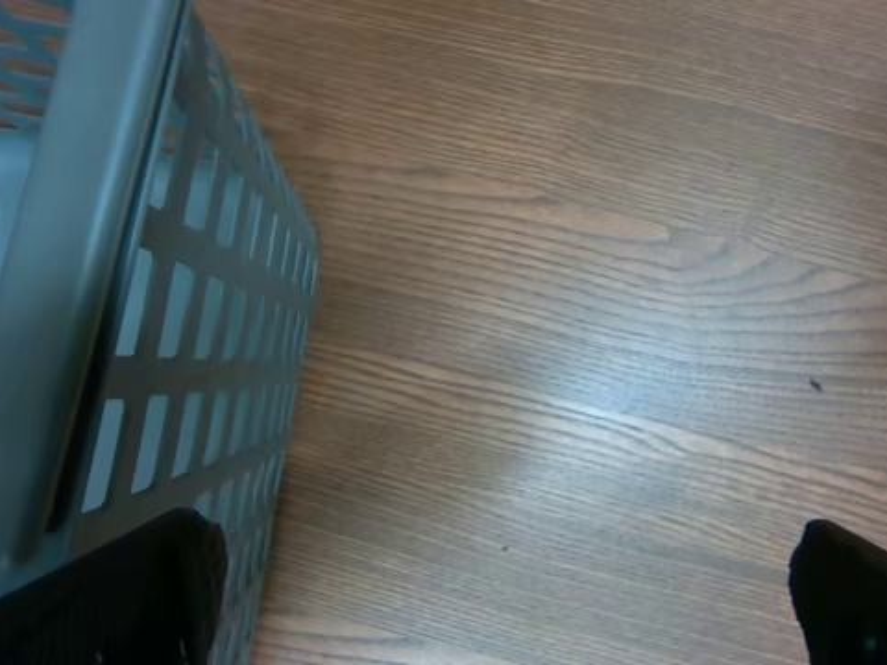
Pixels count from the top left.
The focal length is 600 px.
In the end effector's own frame, reaching the grey basket located at (84, 283) takes a move of 7.3 cm to the left, 3.4 cm up and 2.7 cm forward.
